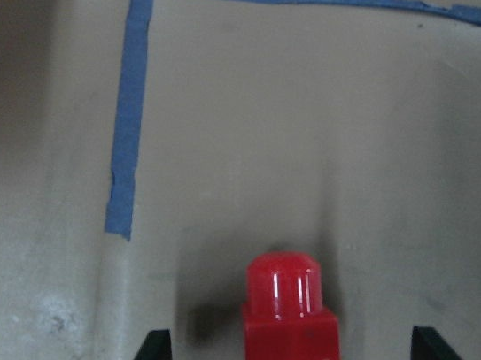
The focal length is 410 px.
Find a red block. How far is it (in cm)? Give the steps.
Location: (290, 332)
Opposite edges: (244, 330), (336, 326)
Span in pixels = √((336 - 244)² + (330 - 326)²) = 92 px
True span ≈ 3.1 cm
Distance = focal length · true span / span in pixels = 410 · 3.1 / 92 = 13.8 cm
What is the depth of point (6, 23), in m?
0.165
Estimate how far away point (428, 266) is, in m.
0.174
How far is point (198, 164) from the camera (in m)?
0.168
